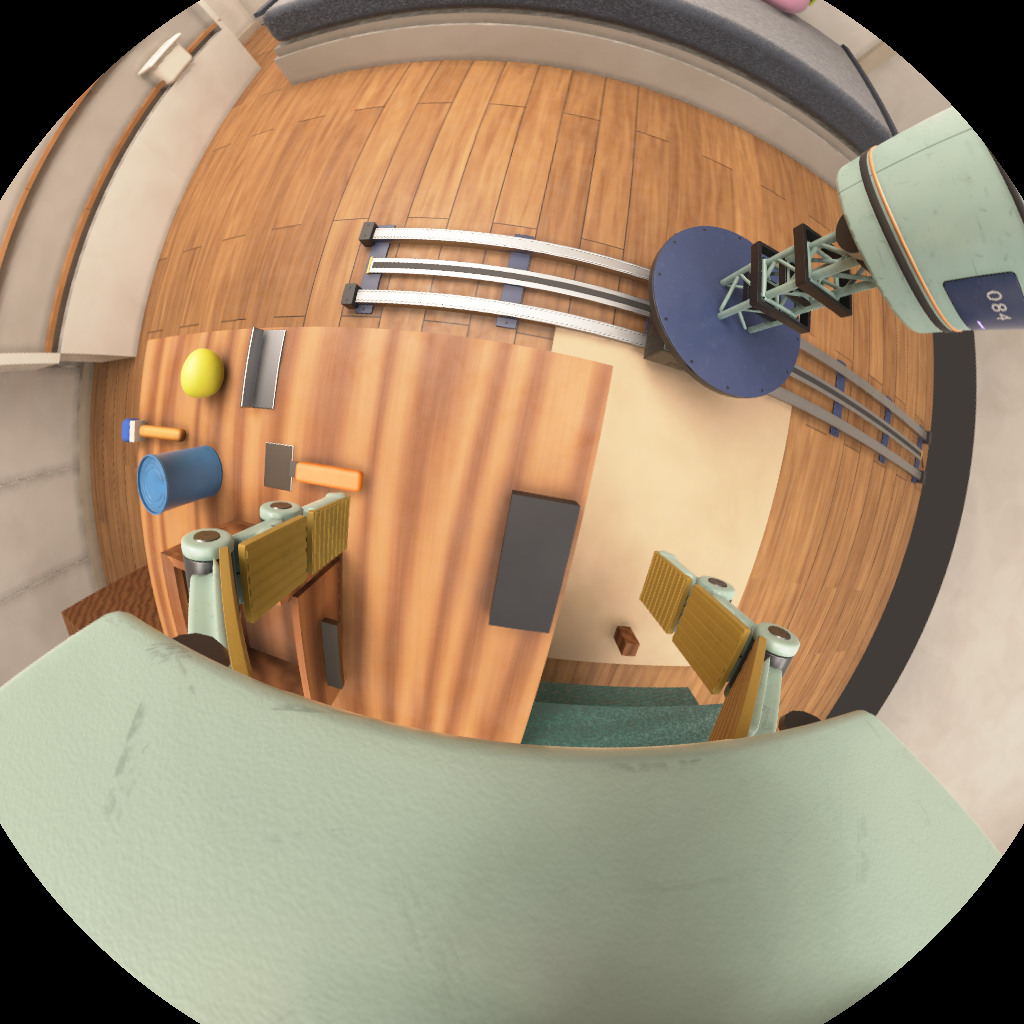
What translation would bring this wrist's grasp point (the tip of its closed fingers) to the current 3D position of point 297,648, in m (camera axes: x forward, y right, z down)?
(0.058, -0.177, 0.095)

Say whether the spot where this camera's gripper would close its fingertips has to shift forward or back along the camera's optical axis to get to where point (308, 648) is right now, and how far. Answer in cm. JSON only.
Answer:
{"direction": "forward", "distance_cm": 6.9}

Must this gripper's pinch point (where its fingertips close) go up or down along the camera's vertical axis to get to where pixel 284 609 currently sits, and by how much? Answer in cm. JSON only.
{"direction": "down", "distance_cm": 8.8}

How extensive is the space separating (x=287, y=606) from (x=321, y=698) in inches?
4.36

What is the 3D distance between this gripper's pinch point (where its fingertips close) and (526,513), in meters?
0.116

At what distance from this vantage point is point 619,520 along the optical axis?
108.7 cm

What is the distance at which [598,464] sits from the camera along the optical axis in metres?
1.045

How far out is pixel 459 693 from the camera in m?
0.385

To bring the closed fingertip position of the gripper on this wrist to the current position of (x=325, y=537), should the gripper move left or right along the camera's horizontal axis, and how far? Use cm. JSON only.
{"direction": "left", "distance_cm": 8.7}

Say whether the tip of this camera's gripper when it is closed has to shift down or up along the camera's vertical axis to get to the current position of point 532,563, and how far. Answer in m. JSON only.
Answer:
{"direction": "down", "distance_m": 0.025}

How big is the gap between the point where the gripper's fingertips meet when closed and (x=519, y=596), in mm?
144

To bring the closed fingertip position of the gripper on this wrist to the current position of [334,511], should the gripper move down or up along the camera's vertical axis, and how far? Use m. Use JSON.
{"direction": "up", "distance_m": 0.022}

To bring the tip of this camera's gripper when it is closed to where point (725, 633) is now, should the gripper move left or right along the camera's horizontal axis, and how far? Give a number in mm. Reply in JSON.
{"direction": "right", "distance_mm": 92}

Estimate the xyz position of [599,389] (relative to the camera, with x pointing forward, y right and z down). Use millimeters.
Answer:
(307, 79, -111)

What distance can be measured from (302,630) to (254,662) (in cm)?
18.1

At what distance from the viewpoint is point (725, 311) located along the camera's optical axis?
0.675 metres

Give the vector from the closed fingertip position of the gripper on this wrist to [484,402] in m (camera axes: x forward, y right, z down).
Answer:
(0.111, -0.018, -0.119)

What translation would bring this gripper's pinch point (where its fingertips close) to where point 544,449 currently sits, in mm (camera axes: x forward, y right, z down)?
(121, 36, -78)

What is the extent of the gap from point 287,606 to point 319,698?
0.365ft

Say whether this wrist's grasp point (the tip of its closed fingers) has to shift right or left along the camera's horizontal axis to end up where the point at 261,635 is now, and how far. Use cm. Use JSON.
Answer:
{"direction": "left", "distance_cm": 30.1}
